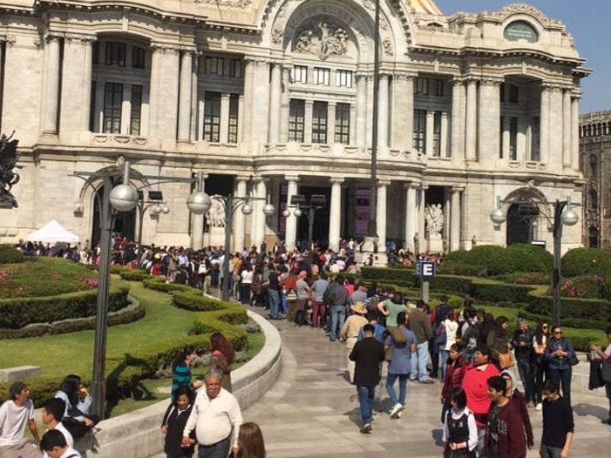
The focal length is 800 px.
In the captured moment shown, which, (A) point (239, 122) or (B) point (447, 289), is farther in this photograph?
(A) point (239, 122)

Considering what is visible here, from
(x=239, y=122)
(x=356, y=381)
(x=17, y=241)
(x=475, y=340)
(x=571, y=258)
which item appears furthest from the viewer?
(x=239, y=122)

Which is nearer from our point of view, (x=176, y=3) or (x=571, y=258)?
(x=571, y=258)

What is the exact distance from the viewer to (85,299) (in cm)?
2172

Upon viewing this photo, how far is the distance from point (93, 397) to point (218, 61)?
147 ft

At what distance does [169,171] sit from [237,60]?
9751 millimetres

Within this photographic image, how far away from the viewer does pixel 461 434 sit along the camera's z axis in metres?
9.93

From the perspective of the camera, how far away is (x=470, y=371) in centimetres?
1138

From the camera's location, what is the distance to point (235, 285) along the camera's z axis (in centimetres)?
3386

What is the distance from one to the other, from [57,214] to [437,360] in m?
33.1

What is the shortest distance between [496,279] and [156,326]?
16993 millimetres

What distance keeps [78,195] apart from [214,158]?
8951 mm

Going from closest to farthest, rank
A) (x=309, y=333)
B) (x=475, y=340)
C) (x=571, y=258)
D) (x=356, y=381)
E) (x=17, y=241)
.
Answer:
(x=356, y=381)
(x=475, y=340)
(x=309, y=333)
(x=571, y=258)
(x=17, y=241)

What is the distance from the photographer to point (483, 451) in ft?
32.6

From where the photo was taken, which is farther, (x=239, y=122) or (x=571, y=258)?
(x=239, y=122)

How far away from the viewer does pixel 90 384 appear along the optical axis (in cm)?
1342

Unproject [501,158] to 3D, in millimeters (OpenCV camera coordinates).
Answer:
(14951, -5342, 60185)

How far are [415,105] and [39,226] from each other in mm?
28334

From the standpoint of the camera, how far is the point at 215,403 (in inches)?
384

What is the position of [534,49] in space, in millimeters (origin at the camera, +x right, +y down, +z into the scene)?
(17154, -13460, 58454)

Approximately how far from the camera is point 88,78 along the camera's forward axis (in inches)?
1929

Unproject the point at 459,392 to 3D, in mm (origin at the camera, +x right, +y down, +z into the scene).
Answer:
(1919, 2023, 10011)

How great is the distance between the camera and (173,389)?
36.0 feet
